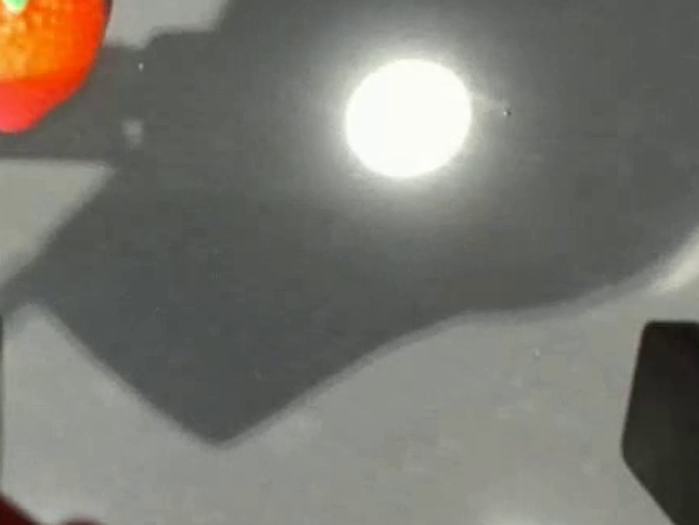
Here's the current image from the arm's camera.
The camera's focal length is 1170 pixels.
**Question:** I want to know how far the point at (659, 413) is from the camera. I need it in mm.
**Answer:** Somewhere near 165 millimetres.

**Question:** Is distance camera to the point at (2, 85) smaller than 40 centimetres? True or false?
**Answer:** True.

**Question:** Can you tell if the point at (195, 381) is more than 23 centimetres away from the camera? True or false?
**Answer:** True.

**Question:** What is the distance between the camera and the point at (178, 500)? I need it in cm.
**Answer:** Maybe 34.9 centimetres.

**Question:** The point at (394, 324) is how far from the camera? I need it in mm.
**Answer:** Around 330 millimetres.

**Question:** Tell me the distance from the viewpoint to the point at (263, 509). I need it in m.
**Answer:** Depth: 0.354 metres.

